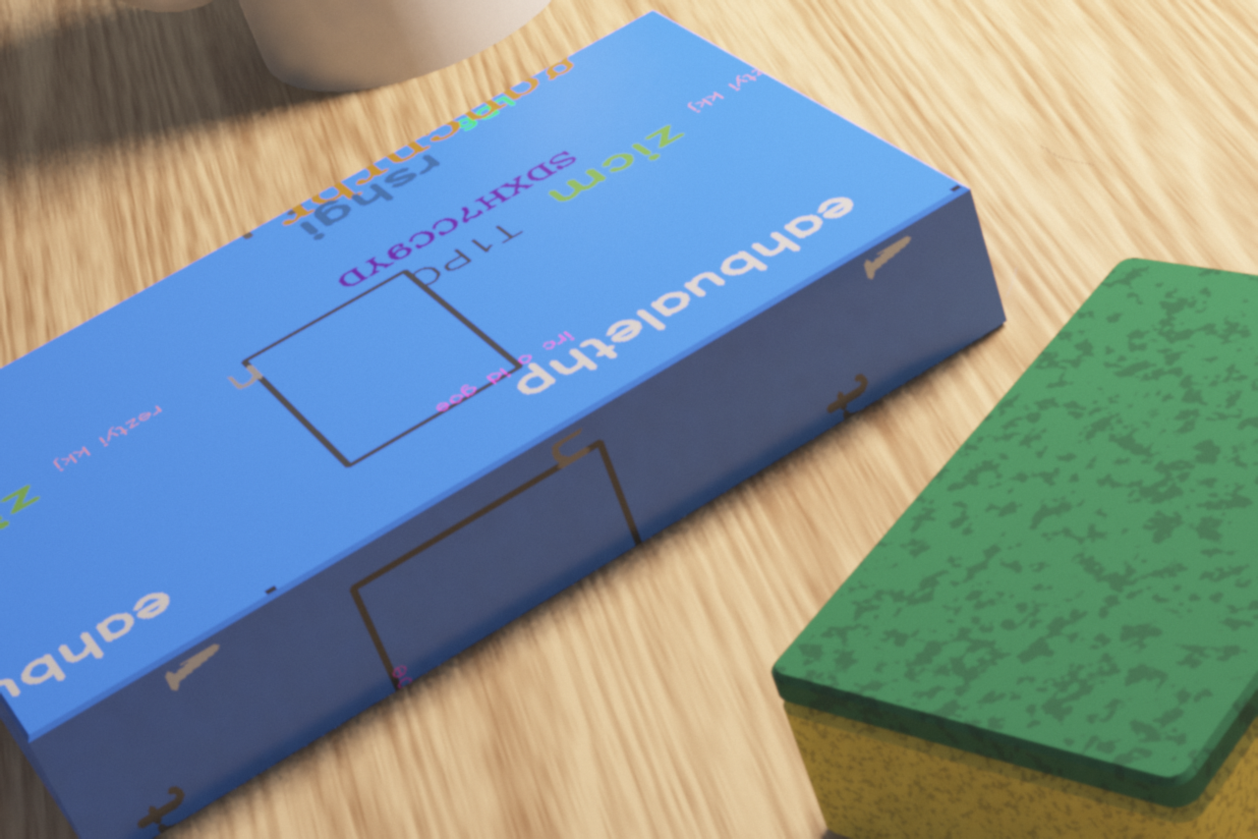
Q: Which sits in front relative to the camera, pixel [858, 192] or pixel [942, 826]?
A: pixel [942, 826]
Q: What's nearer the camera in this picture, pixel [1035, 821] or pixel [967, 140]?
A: pixel [1035, 821]
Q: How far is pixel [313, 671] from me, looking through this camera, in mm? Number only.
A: 516
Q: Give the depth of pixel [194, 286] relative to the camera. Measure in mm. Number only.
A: 603
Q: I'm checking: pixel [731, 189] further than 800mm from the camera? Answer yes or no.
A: no
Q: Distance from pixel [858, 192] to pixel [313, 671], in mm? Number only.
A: 137
